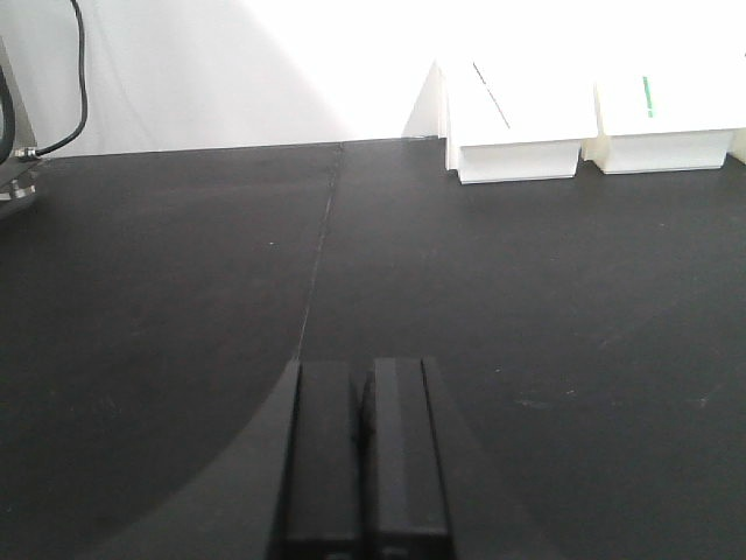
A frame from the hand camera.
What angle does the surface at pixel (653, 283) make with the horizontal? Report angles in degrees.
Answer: 0°
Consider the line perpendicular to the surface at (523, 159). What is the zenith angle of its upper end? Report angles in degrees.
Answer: 82°
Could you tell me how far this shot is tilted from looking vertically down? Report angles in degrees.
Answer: 60°
